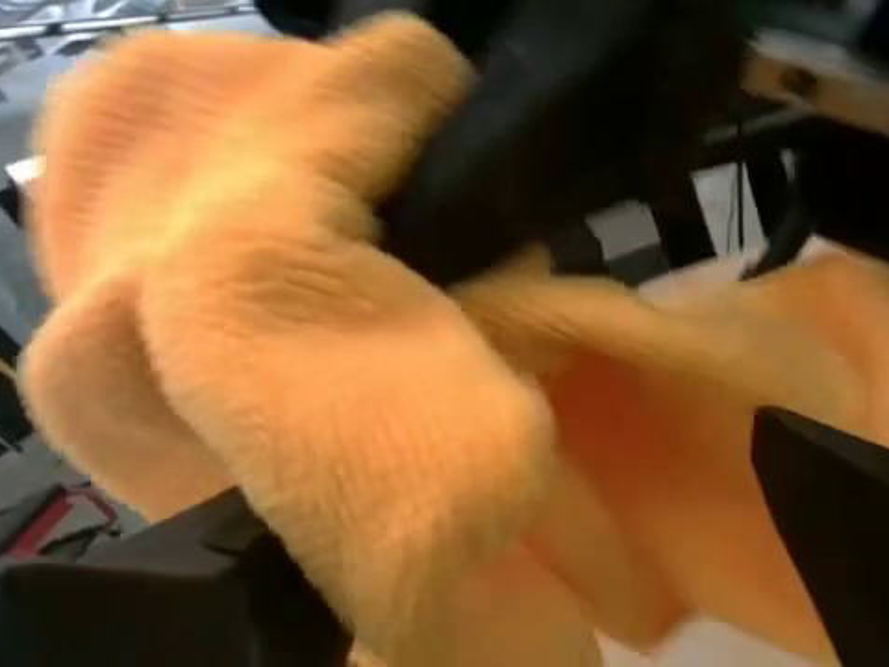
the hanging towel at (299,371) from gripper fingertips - 2 inches
